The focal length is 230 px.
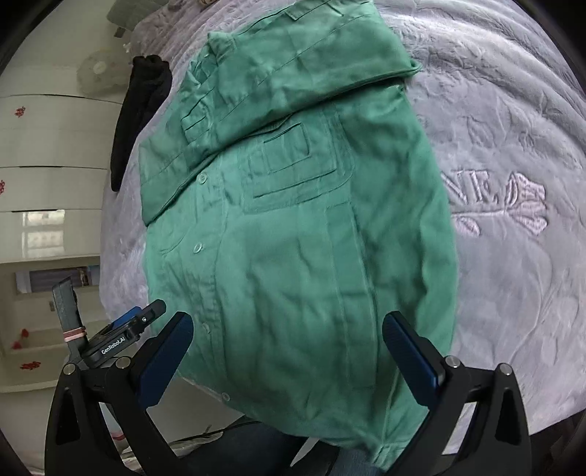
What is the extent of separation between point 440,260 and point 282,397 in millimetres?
172

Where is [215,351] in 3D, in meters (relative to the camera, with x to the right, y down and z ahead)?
(-0.086, 0.125, 0.242)

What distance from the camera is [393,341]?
9.2 centimetres

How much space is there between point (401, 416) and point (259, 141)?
0.290m

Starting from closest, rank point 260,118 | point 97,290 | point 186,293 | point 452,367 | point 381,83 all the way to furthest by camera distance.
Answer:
point 452,367 → point 381,83 → point 260,118 → point 186,293 → point 97,290

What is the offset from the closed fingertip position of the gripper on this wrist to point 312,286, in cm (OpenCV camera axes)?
(1.8, -0.7, 4.0)

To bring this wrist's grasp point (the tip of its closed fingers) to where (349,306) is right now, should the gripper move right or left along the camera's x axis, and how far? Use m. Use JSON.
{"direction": "right", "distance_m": 0.042}

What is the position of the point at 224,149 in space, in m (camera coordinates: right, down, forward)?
(-0.085, -0.133, 0.275)

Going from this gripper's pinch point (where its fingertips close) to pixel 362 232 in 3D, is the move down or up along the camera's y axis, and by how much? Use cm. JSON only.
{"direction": "up", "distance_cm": 4.8}

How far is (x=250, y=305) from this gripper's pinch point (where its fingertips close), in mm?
89

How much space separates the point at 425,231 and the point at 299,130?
0.152m

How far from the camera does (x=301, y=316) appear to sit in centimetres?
17.1

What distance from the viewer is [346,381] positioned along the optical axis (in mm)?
140

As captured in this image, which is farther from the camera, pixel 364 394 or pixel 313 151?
pixel 313 151

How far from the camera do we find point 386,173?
0.466ft

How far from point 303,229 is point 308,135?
3.68 inches

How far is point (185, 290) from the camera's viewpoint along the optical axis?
1.001 ft

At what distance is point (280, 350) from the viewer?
0.178 meters

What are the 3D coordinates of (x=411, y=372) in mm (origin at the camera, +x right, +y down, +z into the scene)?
(50, 50, 71)

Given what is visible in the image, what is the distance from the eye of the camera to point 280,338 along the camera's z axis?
7.08 inches

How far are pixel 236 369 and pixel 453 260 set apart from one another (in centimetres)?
22.7

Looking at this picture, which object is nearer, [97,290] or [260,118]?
[260,118]

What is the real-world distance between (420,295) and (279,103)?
21.2 centimetres

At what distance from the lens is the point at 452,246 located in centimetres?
11.0

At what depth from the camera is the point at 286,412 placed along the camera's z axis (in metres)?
0.170

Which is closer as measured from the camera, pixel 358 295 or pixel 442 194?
pixel 442 194

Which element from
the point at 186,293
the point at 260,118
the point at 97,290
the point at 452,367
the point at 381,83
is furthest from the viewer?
the point at 97,290
